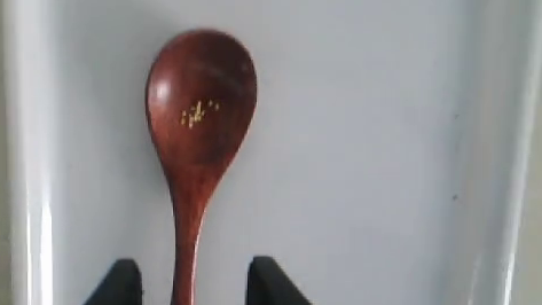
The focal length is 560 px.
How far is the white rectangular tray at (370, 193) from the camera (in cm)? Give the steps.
Actual size ~ 20.2 cm
Edge pixels: (10, 180), (524, 180)
Apparent size = 524 - 10 = 514 px
Depth = focal length * actual size / apparent size = 560 * 20.2 / 514 = 22.0 cm
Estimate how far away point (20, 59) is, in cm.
21.6
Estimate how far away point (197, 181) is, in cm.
21.4
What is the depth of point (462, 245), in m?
0.230
